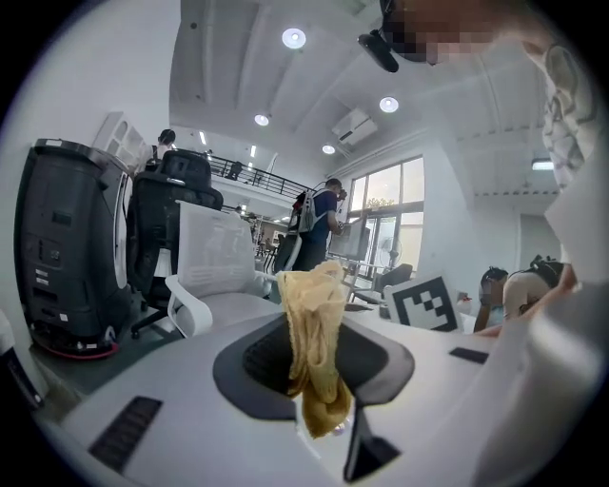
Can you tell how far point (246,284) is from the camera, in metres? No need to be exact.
The camera is 0.83 metres from point (246,284).
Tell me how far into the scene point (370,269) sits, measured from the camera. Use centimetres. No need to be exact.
Approximately 474 centimetres.
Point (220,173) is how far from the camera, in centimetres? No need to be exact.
Its depth is about 486 centimetres.
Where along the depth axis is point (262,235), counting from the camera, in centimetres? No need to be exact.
581 centimetres from the camera.
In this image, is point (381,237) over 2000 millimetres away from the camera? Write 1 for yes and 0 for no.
1
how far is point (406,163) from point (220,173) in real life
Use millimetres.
Looks like 6847 millimetres.
